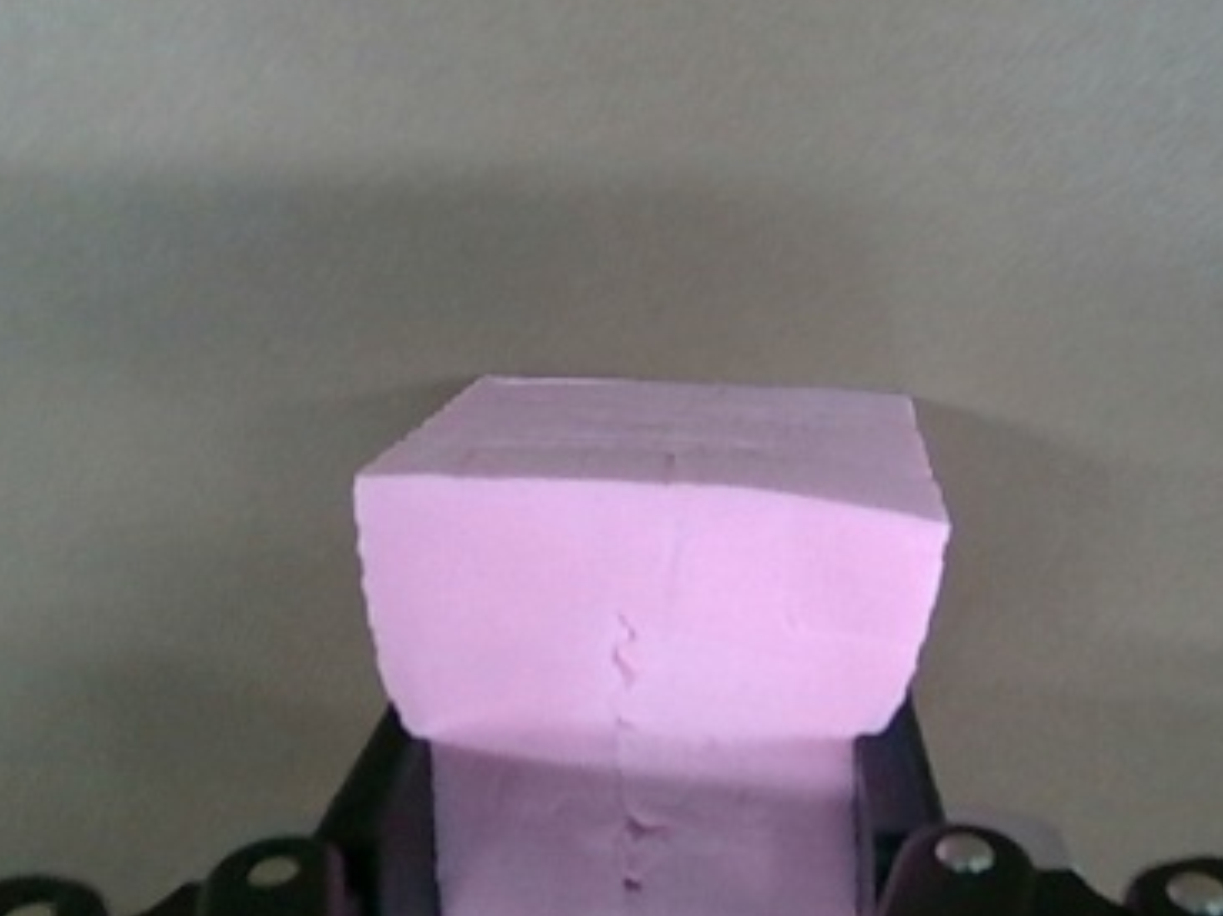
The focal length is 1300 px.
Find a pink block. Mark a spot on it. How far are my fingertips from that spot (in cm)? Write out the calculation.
Where the fingertips would meet: pixel (651, 743), depth ≈ 16.4 cm
Pink block: pixel (649, 600), depth ≈ 13.2 cm
Forward = object depth - fingertip depth = 13.2 - 16.4 = -3.2 cm
Right of the fingertips ≈ 0.2 cm
Down from the fingertips ≈ -2.6 cm
Total distance = sqrt(forward^2 + right^2 + down^2) = sqrt((-3.2)^2 + 0.2^2 + (-2.6)^2) = 4.1 cm
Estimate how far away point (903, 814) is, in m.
0.126
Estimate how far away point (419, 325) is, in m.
0.194
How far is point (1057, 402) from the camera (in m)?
0.190
